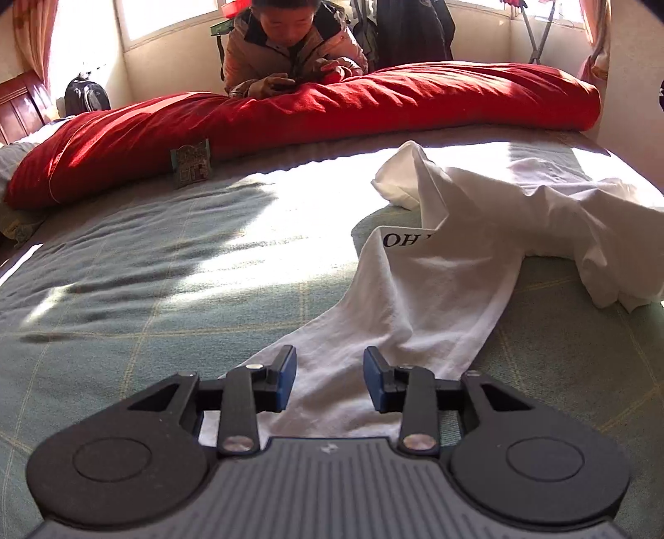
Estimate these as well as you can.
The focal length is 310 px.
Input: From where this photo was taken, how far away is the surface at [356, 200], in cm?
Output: 38.3 cm.
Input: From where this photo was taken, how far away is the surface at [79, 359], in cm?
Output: 22.5 cm.
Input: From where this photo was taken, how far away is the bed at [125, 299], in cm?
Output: 29.0 cm.
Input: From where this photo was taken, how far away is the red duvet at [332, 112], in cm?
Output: 52.2 cm.
